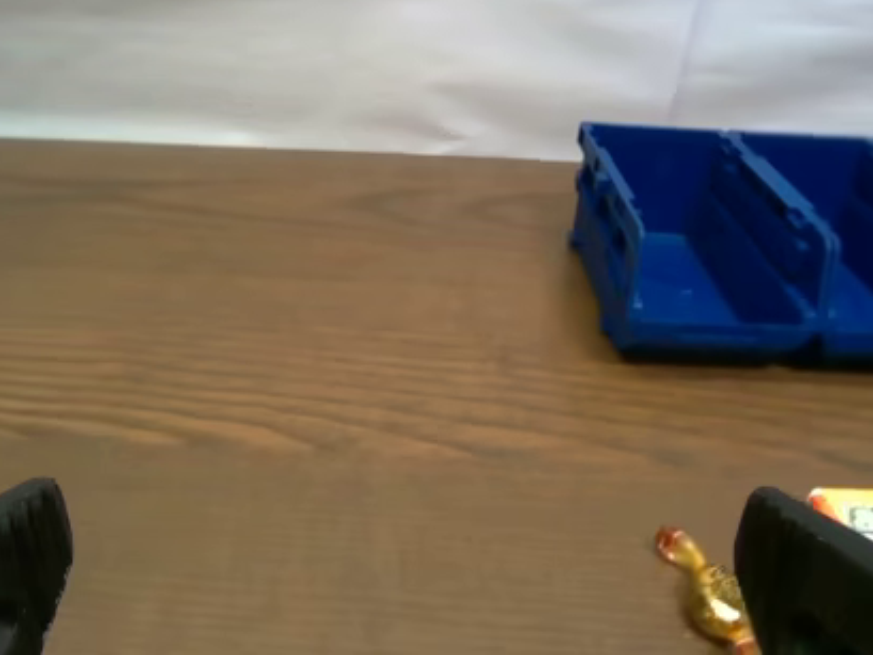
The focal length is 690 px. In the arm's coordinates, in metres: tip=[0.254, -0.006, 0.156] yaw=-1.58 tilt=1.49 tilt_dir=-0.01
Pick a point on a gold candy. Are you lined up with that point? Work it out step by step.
Gold candy: at (713, 602)
Going straight down, the gripper lands: below the picture
Gap right in the picture ≈ 0.120 m
Gap up in the picture ≈ 0.095 m
Picture right, in the arm's axes = (cos(yaw), sin(yaw)) = (cos(-1.58), sin(-1.58)) = (-0.009, -1.000)
Picture up, in the arm's axes = (-sin(yaw), cos(yaw)) = (1.000, -0.009)
Move = gap right * picture right + gap up * picture up = 0.120 * (-0.009, -1.000) + 0.095 * (1.000, -0.009) = (0.094, -0.121) m
Target = tip + move = (0.254, -0.006) + (0.094, -0.121) = (0.348, -0.127) m
Distance to move = sqrt(0.094^2 + (-0.121)^2) = 0.153 m
Lined up (within 0.02 m)? 0.153 >= 0.02, so no
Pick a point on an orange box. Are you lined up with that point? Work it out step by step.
Orange box: at (869, 513)
Going straight down, the gripper lands: below the picture
Gap right in the picture ≈ 0.194 m
Gap up in the picture ≈ 0.135 m
Picture right, in the arm's axes = (cos(yaw), sin(yaw)) = (cos(-1.58), sin(-1.58)) = (-0.009, -1.000)
Picture up, in the arm's axes = (-sin(yaw), cos(yaw)) = (1.000, -0.009)
Move = gap right * picture right + gap up * picture up = 0.194 * (-0.009, -1.000) + 0.135 * (1.000, -0.009) = (0.133, -0.195) m
Target = tip + move = (0.254, -0.006) + (0.133, -0.195) = (0.387, -0.201) m
Distance to move = sqrt(0.133^2 + (-0.195)^2) = 0.236 m
Lined up (within 0.02 m)? 0.236 >= 0.02, so no
